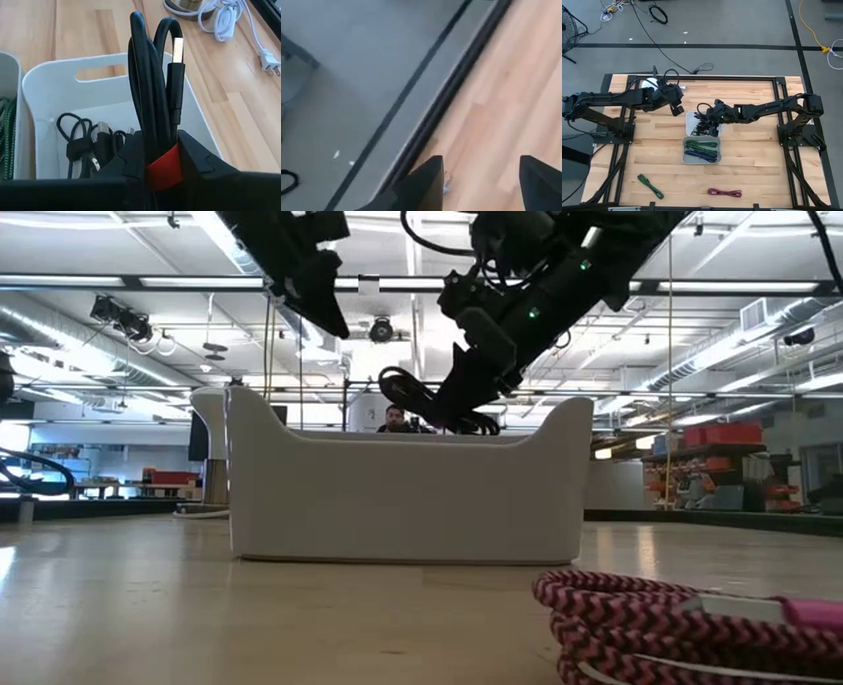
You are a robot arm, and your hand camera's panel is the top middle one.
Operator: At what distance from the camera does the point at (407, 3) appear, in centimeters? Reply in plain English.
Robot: From the viewpoint of this photo, the point at (407, 3) is 239.8 cm away.
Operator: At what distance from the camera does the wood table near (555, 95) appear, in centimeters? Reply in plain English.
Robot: From the viewpoint of this photo, the wood table near (555, 95) is 34.9 cm away.
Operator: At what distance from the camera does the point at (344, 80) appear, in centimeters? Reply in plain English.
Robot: From the viewpoint of this photo, the point at (344, 80) is 225.2 cm away.
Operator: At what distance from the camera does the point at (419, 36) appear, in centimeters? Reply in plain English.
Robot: From the viewpoint of this photo, the point at (419, 36) is 206.5 cm away.
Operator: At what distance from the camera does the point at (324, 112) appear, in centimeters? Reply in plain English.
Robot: From the viewpoint of this photo, the point at (324, 112) is 215.2 cm away.
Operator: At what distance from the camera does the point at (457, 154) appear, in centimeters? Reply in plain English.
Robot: From the viewpoint of this photo, the point at (457, 154) is 38.3 cm away.
